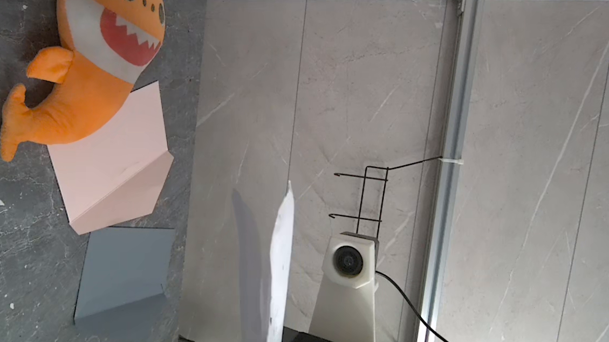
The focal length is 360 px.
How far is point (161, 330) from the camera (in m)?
0.687
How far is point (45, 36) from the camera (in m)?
0.371
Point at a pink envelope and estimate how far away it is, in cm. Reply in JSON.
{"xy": [112, 168], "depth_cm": 49.3}
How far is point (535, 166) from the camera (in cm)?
62.2
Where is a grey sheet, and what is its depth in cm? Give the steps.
Position in the image: (120, 305)
Opposite edges: (117, 339), (130, 227)
Span in the image = √((130 - 117)² + (339 - 227)²) = 113 px
Physical span ≈ 16.2 cm
Distance from the camera = focal length × physical span / span in the image = 360 × 16.2 / 113 = 51.6 cm
